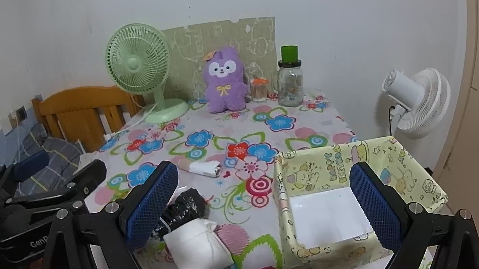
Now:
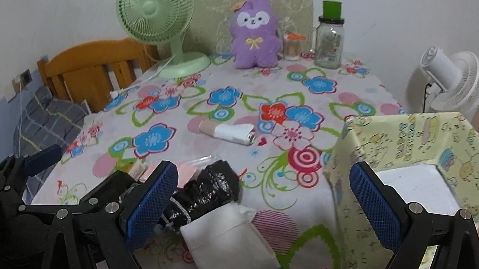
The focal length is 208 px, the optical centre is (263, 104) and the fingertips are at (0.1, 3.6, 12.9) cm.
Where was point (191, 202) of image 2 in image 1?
[171, 218]
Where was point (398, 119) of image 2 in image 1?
[322, 150]
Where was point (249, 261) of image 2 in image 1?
[211, 258]
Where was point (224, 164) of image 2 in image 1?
[194, 191]
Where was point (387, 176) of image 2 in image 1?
[328, 196]
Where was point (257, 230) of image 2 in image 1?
[217, 237]
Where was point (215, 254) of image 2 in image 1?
[187, 252]
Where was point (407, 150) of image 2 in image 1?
[340, 173]
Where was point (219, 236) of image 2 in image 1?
[190, 239]
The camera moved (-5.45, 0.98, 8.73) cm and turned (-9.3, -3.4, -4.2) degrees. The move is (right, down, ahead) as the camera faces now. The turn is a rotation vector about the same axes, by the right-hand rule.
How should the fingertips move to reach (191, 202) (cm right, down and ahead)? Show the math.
In image 1: (171, 218)
Lens distortion: too large to triangulate
Estimated depth ≈ 20.3 cm
Right of the camera ≈ -8.0 cm
Down from the camera ≈ 11.0 cm
Offset = (right, down, depth) − fingertips = (-8.0, 11.0, 20.3) − (0.1, 3.6, 12.9) = (-8.1, 7.4, 7.4) cm
Between the fingers? no
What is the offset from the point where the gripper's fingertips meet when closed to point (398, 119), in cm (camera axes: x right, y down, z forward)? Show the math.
In image 1: (322, 150)
Lens distortion: too large to triangulate
Estimated depth ≈ 19.7 cm
Right of the camera ≈ 15.1 cm
Down from the camera ≈ 1.6 cm
Offset = (right, down, depth) − fingertips = (15.1, 1.6, 19.7) − (0.1, 3.6, 12.9) = (15.0, -2.0, 6.8) cm
Between the fingers? no
